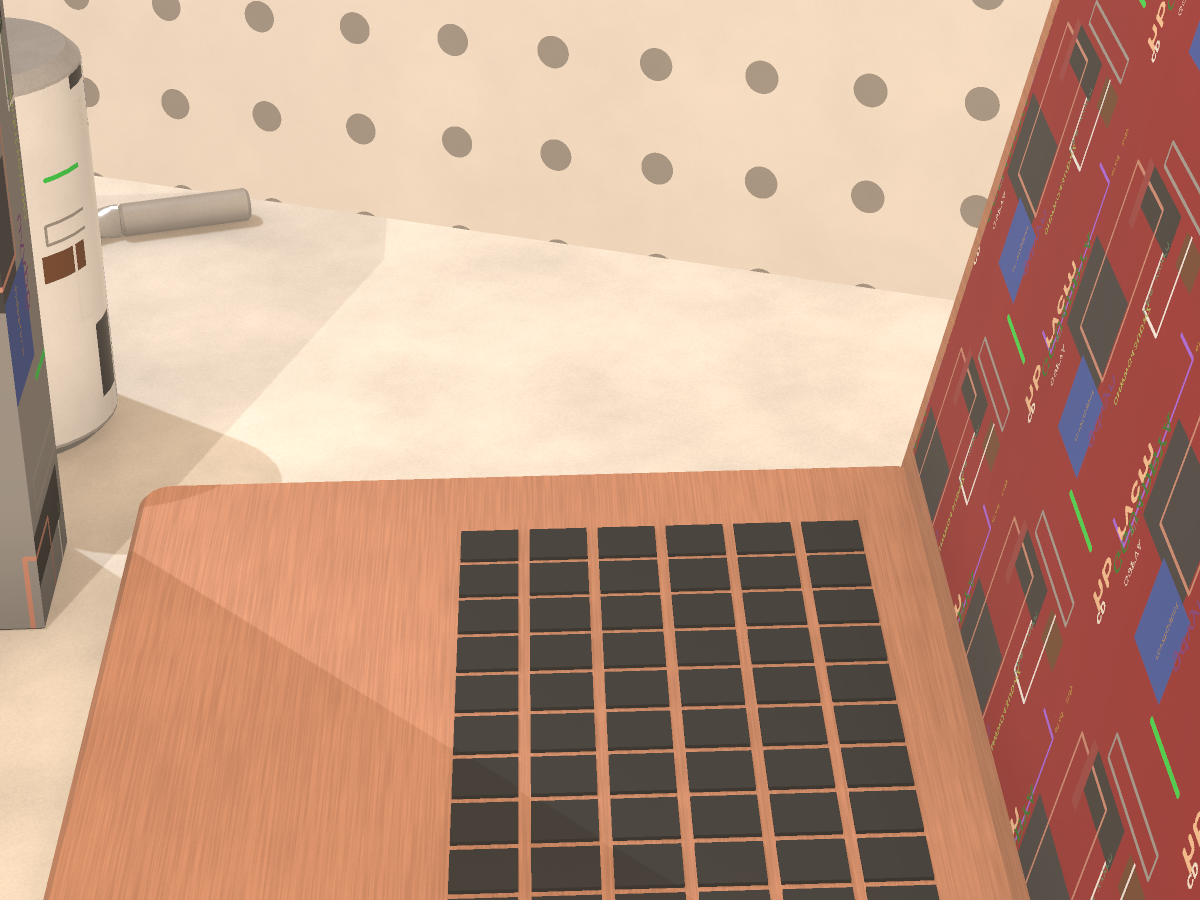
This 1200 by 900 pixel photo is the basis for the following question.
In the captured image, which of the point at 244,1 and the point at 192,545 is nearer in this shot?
the point at 192,545

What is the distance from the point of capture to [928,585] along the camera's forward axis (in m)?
0.78

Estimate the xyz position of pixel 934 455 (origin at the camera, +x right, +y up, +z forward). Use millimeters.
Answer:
(93, -2, 801)

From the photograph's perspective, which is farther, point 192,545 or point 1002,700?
point 192,545

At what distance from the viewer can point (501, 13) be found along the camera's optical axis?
129.4cm

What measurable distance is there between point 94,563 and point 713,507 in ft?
0.58

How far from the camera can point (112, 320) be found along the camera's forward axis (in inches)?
37.96

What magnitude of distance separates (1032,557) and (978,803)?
0.196 ft

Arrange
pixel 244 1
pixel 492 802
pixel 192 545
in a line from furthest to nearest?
pixel 244 1, pixel 192 545, pixel 492 802

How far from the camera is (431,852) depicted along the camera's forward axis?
2.202 feet

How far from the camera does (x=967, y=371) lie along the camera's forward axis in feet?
2.57

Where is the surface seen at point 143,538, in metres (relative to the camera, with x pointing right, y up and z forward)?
(-0.128, -0.025, 0.807)

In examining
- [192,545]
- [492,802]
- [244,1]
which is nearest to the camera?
[492,802]

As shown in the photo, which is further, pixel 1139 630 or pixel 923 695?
pixel 923 695

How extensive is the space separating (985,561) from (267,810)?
190 millimetres

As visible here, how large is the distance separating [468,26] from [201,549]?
1.807ft

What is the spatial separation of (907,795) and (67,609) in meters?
0.25

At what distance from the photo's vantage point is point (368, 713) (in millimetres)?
725

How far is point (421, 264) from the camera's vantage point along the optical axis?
1.00 m

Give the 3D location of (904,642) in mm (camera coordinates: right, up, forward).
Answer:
(79, -50, 750)

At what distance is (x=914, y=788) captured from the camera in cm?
69.1

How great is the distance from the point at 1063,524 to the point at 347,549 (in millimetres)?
221

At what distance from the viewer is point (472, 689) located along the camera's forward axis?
0.73 meters
